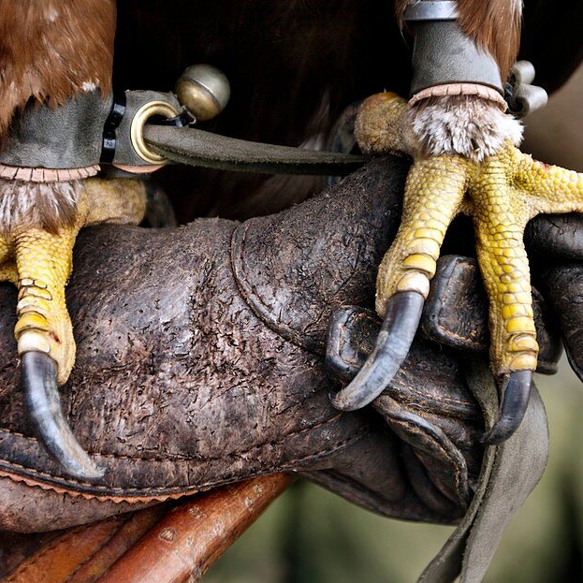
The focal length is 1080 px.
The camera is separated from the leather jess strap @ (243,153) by 12.2 inches.
